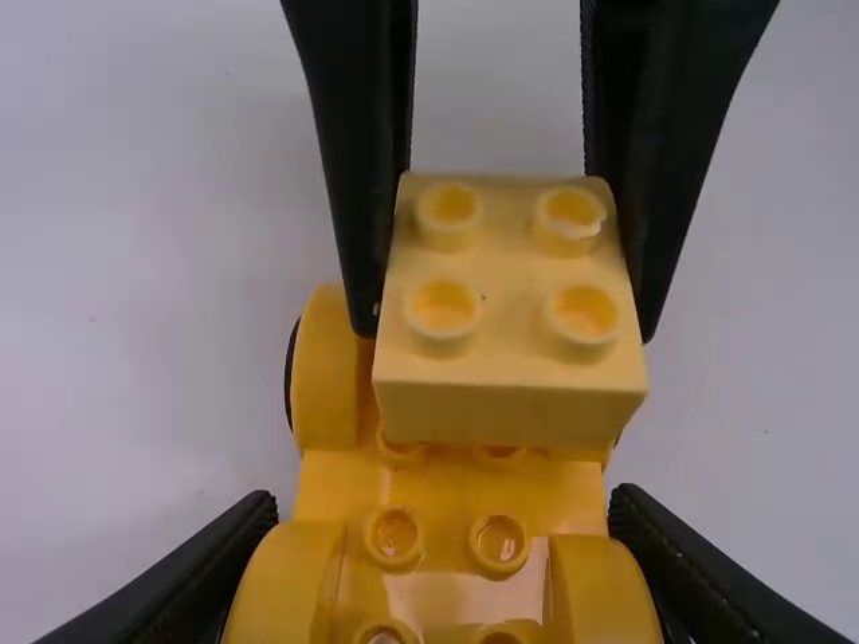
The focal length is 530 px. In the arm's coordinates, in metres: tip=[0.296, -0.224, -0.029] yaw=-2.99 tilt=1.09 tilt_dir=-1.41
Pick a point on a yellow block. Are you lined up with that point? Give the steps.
Yellow block: at (508, 342)
Spot straight below the gripper: (443, 517)
Error right in the image: about 0.008 m
Error up in the image: about 0.008 m
Image right, in the arm's axes = (cos(yaw), sin(yaw)) = (cos(-2.99), sin(-2.99)) = (-0.989, -0.151)
Image up, in the arm's axes = (-sin(yaw), cos(yaw)) = (0.151, -0.989)
Move = error right * image right + error up * image up = 0.008 * (-0.989, -0.151) + 0.008 * (0.151, -0.989) = (-0.007, -0.009) m
New position = tip + move = (0.296, -0.224) + (-0.007, -0.009) = (0.289, -0.233) m
Length of the move = sqrt((-0.007)^2 + (-0.009)^2) = 0.011 m
Lined up (within 0.02 m)? 0.011 < 0.02, so yes
